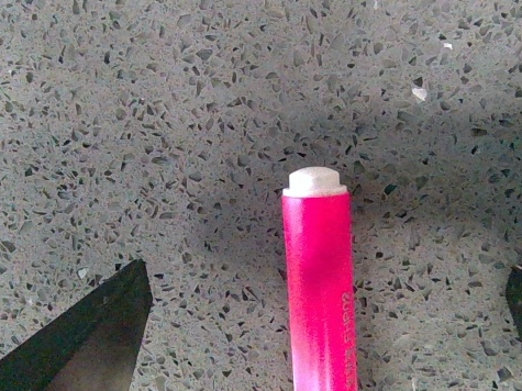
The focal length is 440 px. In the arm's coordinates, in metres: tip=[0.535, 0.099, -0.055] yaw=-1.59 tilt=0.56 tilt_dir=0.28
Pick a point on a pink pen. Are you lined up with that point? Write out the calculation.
Pink pen: pixel (321, 303)
Going straight down, the gripper lands at: (319, 274)
Offset right in the picture ≈ 0.001 m
Offset up in the picture ≈ -0.006 m
Picture right, in the arm's axes = (cos(yaw), sin(yaw)) = (cos(-1.59), sin(-1.59)) = (-0.019, -1.000)
Picture up, in the arm's axes = (-sin(yaw), cos(yaw)) = (1.000, -0.019)
Move = offset right × picture right + offset up × picture up = 0.001 × (-0.019, -1.000) + (-0.006) × (1.000, -0.019) = (-0.006, -0.001) m
New position = tip + move = (0.535, 0.099) + (-0.006, -0.001) = (0.529, 0.098) m
Length of the move = √((-0.006)² + (-0.001)²) = 0.006 m
Lined up (within 0.02 m)? 0.006 < 0.02, so yes
